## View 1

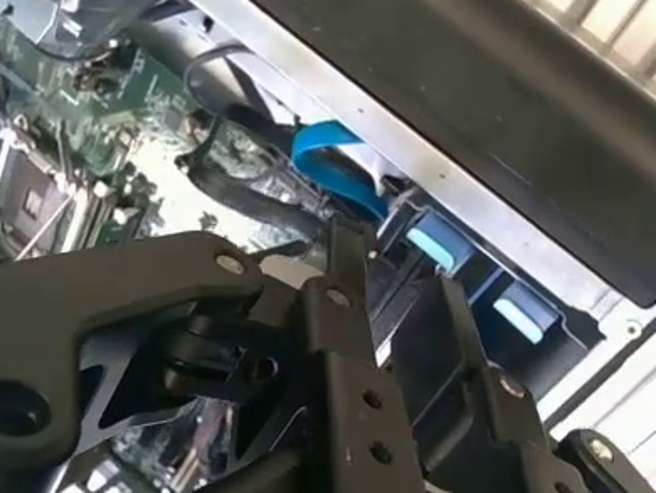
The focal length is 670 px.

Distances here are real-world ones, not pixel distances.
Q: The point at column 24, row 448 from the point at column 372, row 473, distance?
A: About 38 mm
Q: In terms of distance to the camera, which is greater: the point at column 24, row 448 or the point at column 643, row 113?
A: The point at column 643, row 113
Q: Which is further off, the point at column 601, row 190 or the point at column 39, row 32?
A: The point at column 39, row 32
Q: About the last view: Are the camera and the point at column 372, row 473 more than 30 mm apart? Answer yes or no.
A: Yes
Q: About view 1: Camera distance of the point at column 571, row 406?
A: About 175 mm
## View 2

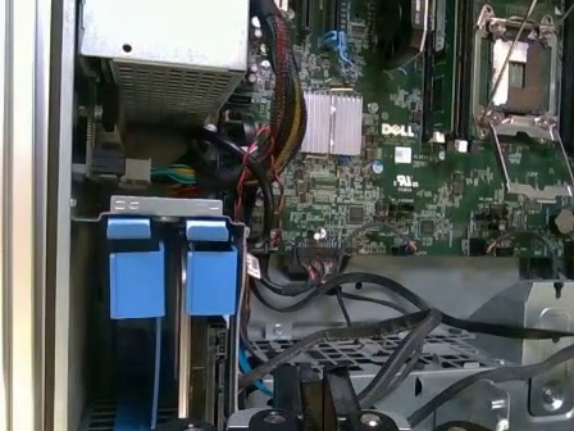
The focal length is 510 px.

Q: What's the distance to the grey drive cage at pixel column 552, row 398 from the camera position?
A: About 322 mm
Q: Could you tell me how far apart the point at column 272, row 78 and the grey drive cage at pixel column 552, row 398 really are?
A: About 278 mm
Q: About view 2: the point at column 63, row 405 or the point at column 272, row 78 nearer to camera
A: The point at column 63, row 405
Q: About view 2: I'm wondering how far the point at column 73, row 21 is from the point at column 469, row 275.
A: About 342 mm
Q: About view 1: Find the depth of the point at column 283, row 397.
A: About 107 mm
